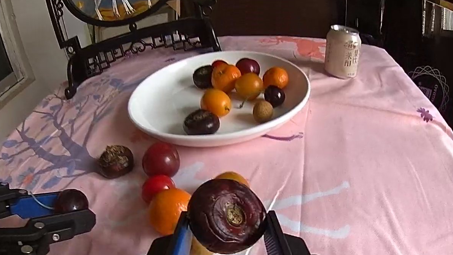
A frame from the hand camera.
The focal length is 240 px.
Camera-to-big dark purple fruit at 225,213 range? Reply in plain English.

Seen from the camera, the big dark purple fruit at 225,213 lies at a depth of 11.1 centimetres.

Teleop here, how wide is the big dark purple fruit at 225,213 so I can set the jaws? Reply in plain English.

The width across the big dark purple fruit at 225,213 works out to 3.9 centimetres.

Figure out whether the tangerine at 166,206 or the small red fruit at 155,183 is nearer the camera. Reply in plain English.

The nearer to the camera, of the small red fruit at 155,183 and the tangerine at 166,206, is the tangerine.

